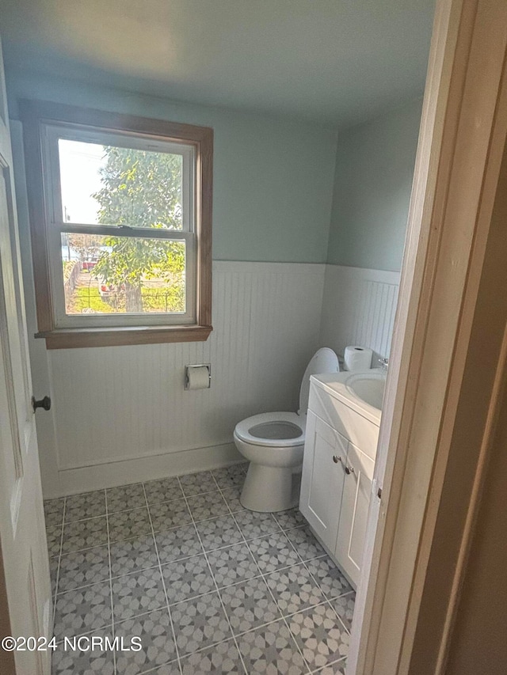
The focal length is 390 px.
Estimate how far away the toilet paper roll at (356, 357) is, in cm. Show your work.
Opposite edges: (343, 358), (372, 358)
Actual size ≈ 15.6 cm
Apparent size = 372 - 343 = 29 px
Distance = focal length × actual size / apparent size = 390 × 15.6 / 29 = 209.8 cm
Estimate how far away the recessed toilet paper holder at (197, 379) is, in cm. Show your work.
Opposite edges: (184, 377), (211, 377)
Actual size ≈ 16.0 cm
Apparent size = 211 - 184 = 27 px
Distance = focal length × actual size / apparent size = 390 × 16.0 / 27 = 231.1 cm
